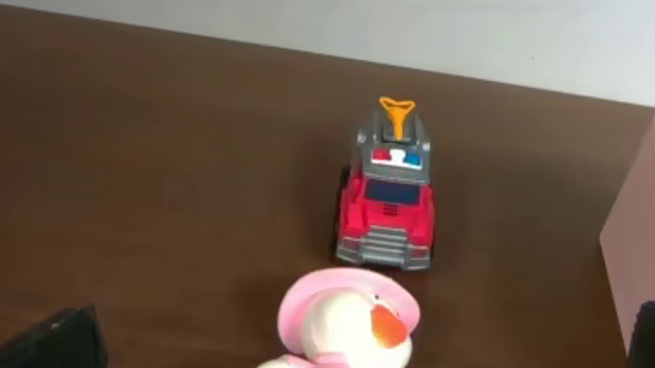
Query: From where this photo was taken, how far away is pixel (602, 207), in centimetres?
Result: 42.0 centimetres from the camera.
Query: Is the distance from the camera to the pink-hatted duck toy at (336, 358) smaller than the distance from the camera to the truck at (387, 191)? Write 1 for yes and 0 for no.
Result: 1
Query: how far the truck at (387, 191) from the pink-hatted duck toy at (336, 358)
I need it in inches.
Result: Approximately 4.4 inches.
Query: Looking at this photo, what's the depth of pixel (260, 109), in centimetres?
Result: It's roughly 49.9 centimetres from the lens.
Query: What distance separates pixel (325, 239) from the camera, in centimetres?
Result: About 36.4 centimetres from the camera.
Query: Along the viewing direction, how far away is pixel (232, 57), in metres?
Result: Looks like 0.580 metres.
